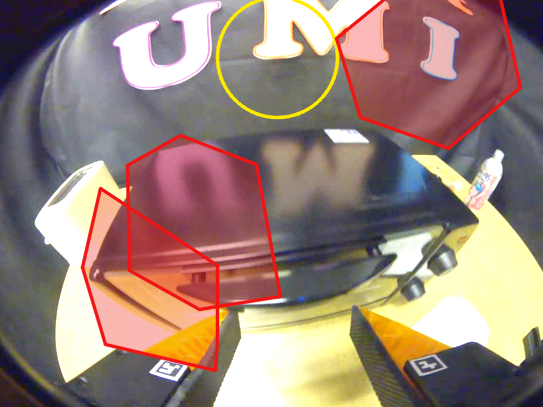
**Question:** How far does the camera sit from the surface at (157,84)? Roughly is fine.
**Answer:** 44 cm.

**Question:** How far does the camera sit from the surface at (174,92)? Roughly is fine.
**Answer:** 46 cm.

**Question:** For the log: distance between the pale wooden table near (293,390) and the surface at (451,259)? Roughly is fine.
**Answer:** 25 cm.

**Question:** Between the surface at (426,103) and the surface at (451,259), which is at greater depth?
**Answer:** The surface at (426,103).

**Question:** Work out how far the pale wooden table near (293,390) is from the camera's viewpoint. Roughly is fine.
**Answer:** 18 cm.

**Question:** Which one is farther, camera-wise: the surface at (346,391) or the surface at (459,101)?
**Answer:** The surface at (459,101).

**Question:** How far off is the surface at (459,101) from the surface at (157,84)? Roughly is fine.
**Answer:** 90 cm.

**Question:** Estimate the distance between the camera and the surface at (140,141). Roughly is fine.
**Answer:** 55 cm.

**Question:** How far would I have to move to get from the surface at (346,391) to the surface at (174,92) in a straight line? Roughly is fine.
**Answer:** 74 cm.

